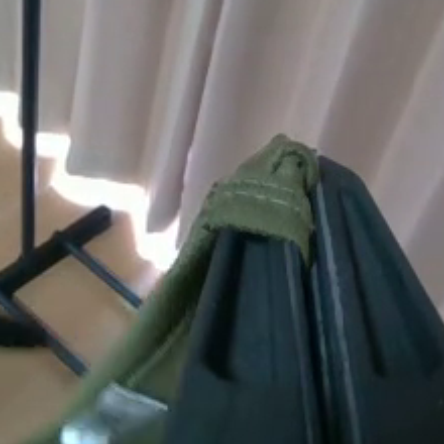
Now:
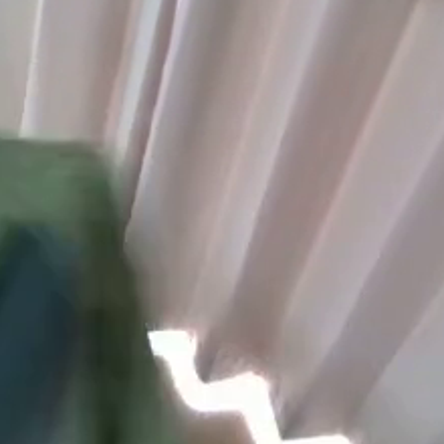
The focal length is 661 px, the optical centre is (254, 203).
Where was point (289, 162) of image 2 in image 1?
[359, 75]
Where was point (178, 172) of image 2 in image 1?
[244, 89]
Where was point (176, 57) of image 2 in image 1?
out of view
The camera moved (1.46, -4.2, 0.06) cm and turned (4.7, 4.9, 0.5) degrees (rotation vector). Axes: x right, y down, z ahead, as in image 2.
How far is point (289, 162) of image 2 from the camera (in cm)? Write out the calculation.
In image 1: (359, 75)
Lens distortion: small
With the camera's turn undone = (359, 75) rotated by (-4.7, -4.9, -0.5) degrees = (300, 131)
Shift in y = 131 − 162 = -31 px
Pixels from centre = 131 − 203 = -72 px
Depth = (focal length × move down − pixels from centre × move ahead) / shift = (661 × (-4.2) − (-72) × 0.06) / (-31) = (-2776.2 − (-4.32)) / (-31) = -2771.88 / (-31) = 89.4 cm
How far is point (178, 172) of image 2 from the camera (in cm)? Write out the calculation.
In image 1: (244, 89)
Lens distortion: small
With the camera's turn undone = (244, 89) rotated by (-4.7, -4.9, -0.5) degrees = (187, 144)
Shift in y = 144 − 172 = -28 px
Pixels from centre = 144 − 203 = -59 px
Depth = (focal length × move down − pixels from centre × move ahead) / shift = (661 × (-4.2) − (-59) × 0.06) / (-28) = (-2776.2 − (-3.54)) / (-28) = -2772.66 / (-28) = 99.0 cm
